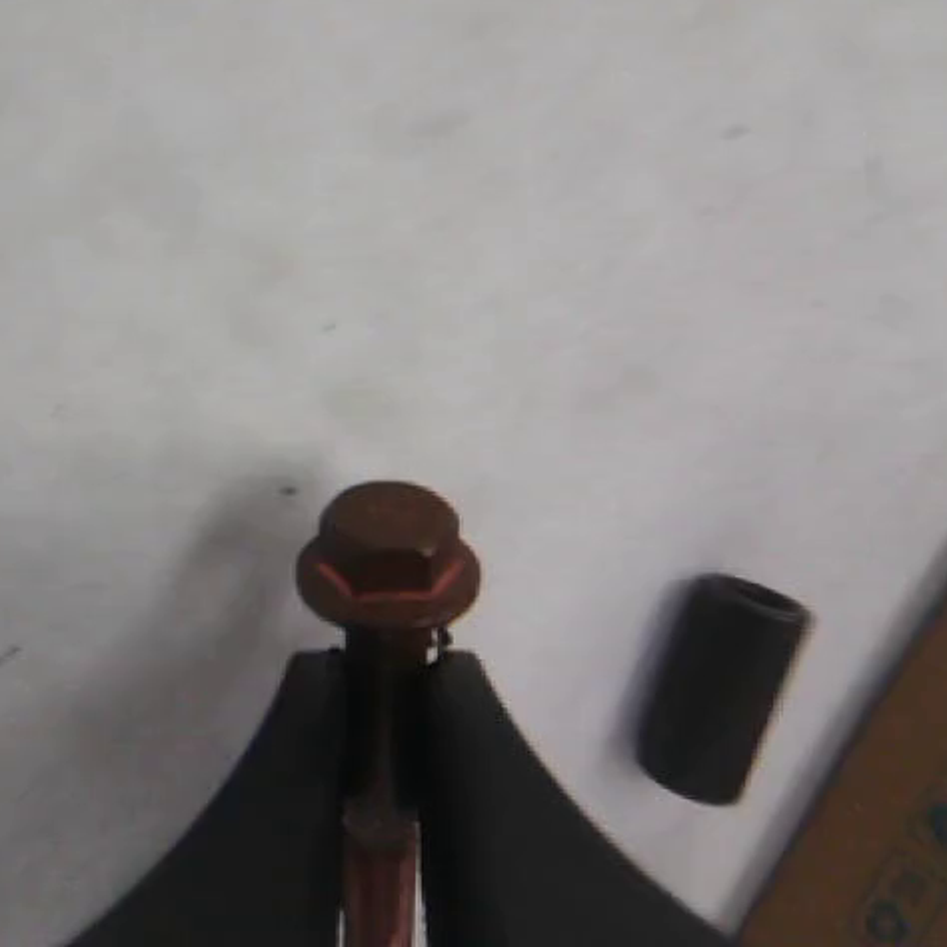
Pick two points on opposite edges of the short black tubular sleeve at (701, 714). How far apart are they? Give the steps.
Physical span ≈ 3.9 cm
Opposite edges: (669, 792), (755, 583)
Span in pixels = √((755 - 669)² + (792 - 583)²) = 226 px
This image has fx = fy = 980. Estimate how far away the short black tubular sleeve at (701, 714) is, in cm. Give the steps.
Distance = focal length · physical span / span in pixels = 980 · 3.9 / 226 = 16.9 cm
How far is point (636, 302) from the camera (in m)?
0.151
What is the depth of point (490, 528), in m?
0.155
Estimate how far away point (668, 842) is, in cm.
20.4
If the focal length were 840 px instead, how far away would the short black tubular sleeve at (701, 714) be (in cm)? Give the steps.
Distance = focal length · physical span / span in pixels = 840 · 3.9 / 226 = 14.5 cm
